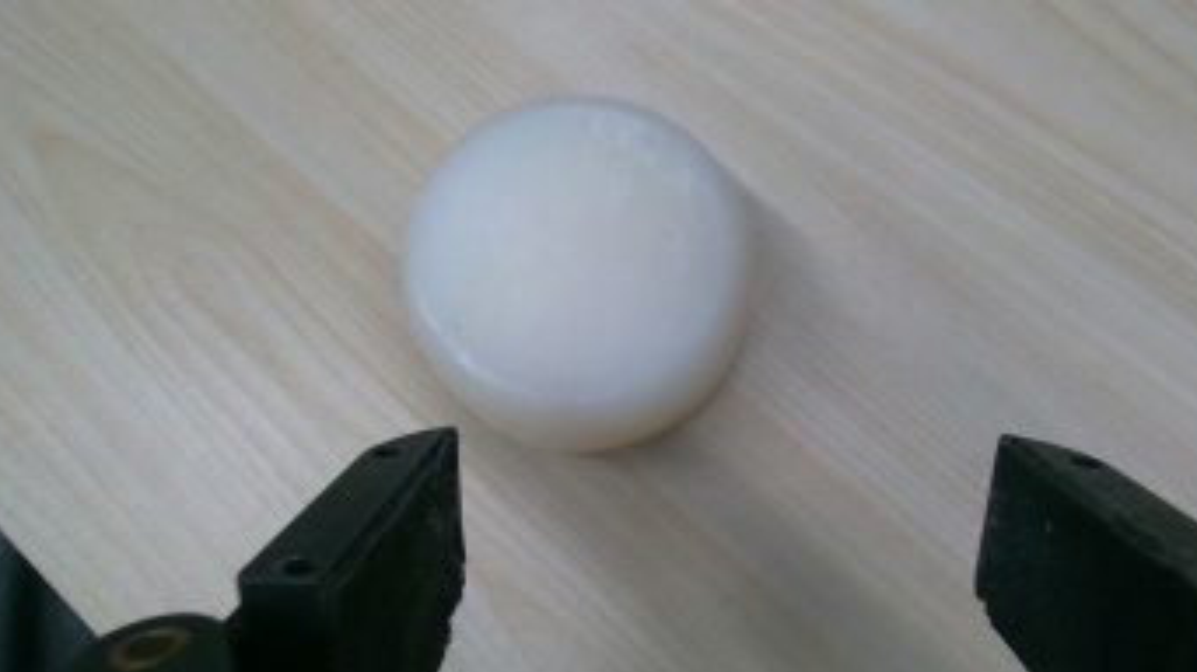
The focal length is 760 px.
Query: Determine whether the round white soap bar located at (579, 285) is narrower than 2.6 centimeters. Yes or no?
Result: No
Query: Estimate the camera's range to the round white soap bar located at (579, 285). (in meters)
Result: 0.133 meters
